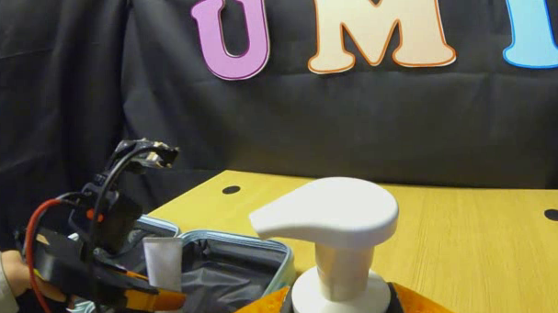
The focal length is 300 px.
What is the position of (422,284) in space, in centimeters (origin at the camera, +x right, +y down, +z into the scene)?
(22.0, 23.7, 39.0)

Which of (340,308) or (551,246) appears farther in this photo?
(551,246)

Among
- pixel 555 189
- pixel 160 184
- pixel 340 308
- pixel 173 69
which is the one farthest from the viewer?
pixel 160 184

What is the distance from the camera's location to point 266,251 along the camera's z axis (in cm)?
46.4

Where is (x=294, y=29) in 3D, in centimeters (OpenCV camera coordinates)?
(2.8, -39.4, 74.0)

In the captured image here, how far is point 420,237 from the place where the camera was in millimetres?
512

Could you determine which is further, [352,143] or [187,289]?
[352,143]

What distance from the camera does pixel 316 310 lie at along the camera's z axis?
0.111m

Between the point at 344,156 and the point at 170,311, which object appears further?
the point at 344,156

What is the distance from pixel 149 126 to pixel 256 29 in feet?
1.963

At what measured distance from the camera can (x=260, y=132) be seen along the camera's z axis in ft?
2.885

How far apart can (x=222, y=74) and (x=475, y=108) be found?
727mm

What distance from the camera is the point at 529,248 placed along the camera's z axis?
1.252 feet

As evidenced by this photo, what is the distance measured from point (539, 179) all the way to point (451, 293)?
50.2cm

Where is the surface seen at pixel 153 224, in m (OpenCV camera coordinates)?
(-0.279, 0.161, 0.583)

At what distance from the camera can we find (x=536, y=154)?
543mm

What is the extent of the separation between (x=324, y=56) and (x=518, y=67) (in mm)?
502

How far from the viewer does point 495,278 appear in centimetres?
34.7

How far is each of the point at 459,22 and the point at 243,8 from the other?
60.6 cm

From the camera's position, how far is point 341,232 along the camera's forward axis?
3.52 inches

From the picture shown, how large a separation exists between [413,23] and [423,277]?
0.644 meters

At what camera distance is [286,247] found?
1.479 ft

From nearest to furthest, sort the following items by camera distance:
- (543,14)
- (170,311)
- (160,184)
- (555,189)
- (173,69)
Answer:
1. (170,311)
2. (543,14)
3. (555,189)
4. (173,69)
5. (160,184)
